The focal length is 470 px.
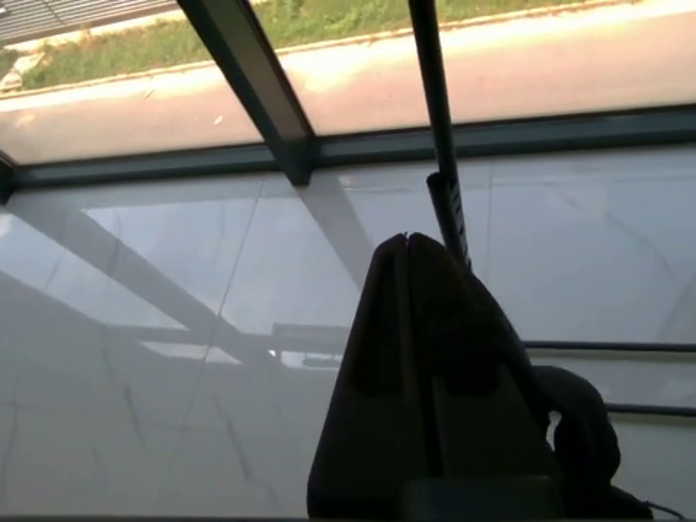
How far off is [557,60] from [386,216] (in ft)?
1.935

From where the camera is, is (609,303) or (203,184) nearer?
(609,303)

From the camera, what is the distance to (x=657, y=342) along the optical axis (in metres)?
1.031

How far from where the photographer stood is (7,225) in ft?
6.203

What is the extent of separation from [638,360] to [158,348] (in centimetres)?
128.9

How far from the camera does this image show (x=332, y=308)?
1.324 m

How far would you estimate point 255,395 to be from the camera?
1.298 metres

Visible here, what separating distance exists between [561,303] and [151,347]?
117.0cm

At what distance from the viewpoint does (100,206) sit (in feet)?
5.794

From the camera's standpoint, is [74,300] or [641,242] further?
[74,300]

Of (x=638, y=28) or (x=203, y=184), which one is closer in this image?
(x=638, y=28)

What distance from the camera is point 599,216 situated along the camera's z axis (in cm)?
118.8

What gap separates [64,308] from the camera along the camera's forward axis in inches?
63.33

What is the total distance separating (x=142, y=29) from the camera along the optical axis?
1186 mm

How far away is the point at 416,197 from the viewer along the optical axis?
1370mm

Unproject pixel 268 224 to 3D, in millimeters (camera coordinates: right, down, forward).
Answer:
(-244, -115, 1489)

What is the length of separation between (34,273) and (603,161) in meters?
1.895

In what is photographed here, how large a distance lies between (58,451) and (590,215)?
160.7cm

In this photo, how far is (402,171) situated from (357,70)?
0.325 metres

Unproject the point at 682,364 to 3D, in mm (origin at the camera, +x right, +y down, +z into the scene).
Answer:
(737, 229, 1009)

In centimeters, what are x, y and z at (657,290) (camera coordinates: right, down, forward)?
(72.8, 7.0, 108.0)
